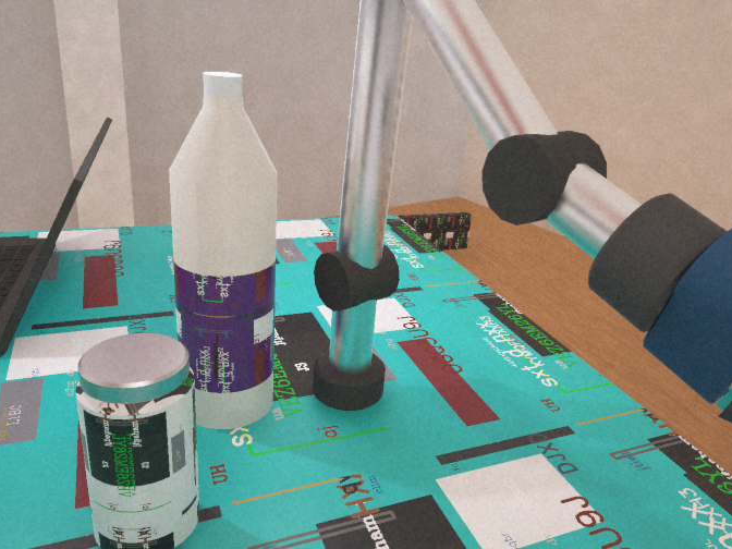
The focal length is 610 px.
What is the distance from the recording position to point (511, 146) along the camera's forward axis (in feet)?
1.242

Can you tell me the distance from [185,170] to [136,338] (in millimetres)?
140

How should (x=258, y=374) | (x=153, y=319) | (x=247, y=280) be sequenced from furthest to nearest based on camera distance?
(x=153, y=319), (x=258, y=374), (x=247, y=280)

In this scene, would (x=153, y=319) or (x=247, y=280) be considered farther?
(x=153, y=319)

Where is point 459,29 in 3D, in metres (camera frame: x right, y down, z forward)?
(0.063, -0.166, 0.413)

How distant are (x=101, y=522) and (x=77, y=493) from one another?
3.19 inches

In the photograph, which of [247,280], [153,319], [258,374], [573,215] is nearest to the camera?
[573,215]

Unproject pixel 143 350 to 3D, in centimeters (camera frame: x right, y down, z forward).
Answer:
(-14.8, 5.1, 41.8)

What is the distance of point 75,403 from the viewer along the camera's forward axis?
597 mm

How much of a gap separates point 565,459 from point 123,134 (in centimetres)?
195.5

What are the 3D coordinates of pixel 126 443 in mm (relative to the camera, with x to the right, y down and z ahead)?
(-150, 106, 394)

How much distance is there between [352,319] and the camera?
587 mm

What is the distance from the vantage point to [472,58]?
0.406 m

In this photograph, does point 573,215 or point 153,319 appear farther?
point 153,319

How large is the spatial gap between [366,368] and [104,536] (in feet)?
0.898

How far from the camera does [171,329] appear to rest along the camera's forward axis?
29.10 inches

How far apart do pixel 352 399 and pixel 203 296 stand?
181 millimetres

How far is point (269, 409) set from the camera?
60.7 centimetres

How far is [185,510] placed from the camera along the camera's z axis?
0.442 metres

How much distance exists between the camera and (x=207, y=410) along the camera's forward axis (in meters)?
0.568

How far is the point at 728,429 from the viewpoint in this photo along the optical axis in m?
2.087

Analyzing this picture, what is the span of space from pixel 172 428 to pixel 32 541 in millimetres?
149
